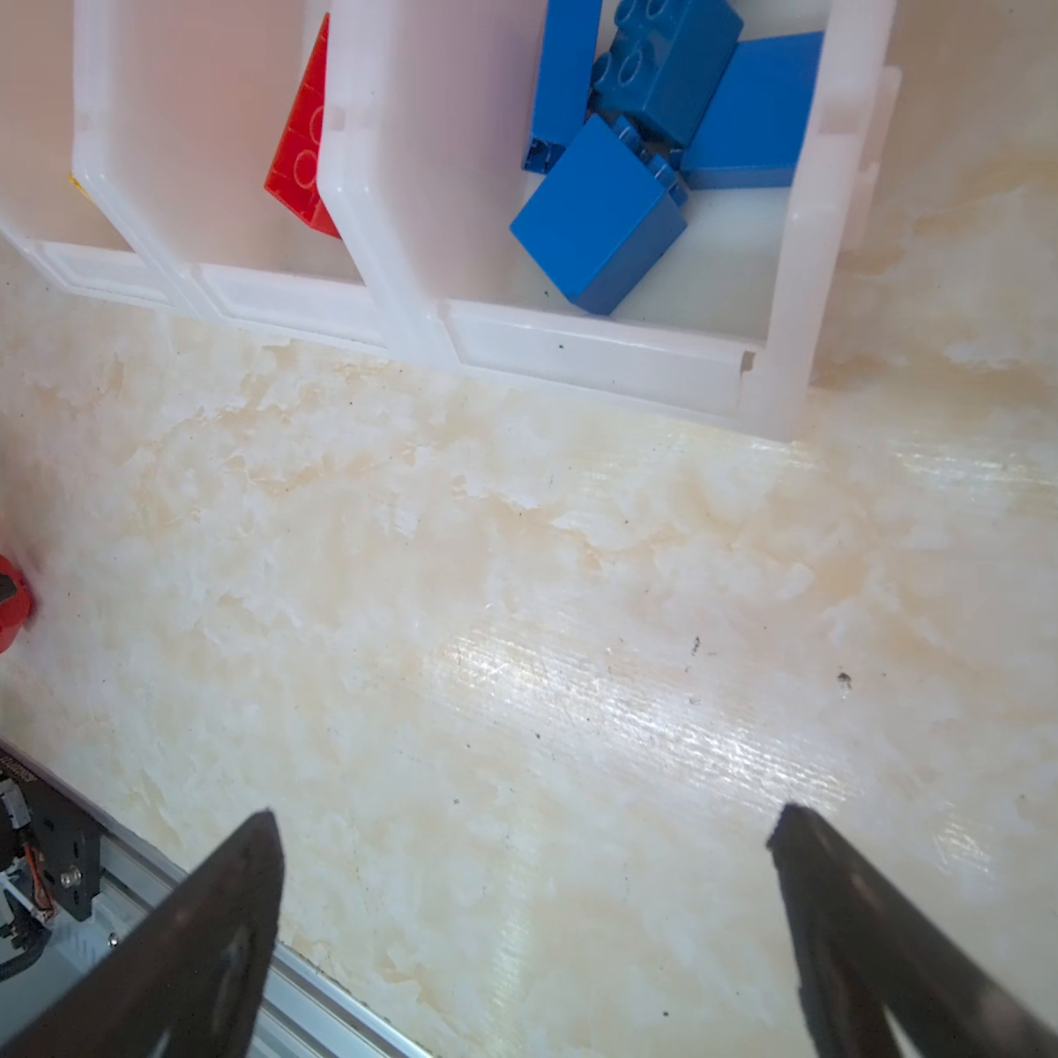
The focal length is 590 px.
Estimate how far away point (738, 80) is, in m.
0.165
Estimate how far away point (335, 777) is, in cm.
29.4
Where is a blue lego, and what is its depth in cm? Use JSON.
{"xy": [599, 222], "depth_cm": 17.1}
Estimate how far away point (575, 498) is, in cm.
22.1
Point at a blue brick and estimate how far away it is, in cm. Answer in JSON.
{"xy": [746, 145], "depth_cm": 16.6}
